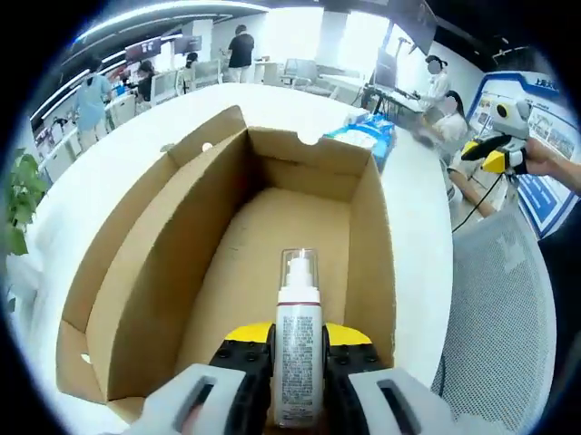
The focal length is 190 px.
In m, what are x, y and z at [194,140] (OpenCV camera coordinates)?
(-0.149, -0.138, 0.220)

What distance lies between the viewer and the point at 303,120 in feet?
1.461

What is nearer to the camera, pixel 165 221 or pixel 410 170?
pixel 165 221

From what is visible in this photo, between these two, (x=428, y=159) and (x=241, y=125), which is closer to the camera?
(x=241, y=125)

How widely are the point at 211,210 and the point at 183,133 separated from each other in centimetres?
34.6

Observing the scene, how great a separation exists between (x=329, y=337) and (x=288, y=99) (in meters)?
0.742

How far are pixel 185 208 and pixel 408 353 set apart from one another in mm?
261

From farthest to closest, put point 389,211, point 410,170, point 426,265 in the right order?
point 410,170, point 389,211, point 426,265

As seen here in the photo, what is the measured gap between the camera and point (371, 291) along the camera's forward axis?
0.130m

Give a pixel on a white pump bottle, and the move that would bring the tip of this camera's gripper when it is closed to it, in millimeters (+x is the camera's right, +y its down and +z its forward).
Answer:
(296, 349), offset (1, 10, -35)

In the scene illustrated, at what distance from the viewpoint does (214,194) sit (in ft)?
0.555

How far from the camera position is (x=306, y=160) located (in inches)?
8.62

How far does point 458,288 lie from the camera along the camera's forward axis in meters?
0.221

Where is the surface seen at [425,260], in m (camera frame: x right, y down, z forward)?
(0.184, 0.036, 0.233)

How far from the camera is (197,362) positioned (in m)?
0.127

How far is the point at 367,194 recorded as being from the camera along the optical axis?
0.191 meters

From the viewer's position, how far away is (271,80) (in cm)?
286.5

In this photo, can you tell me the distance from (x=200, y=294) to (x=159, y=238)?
0.085 meters
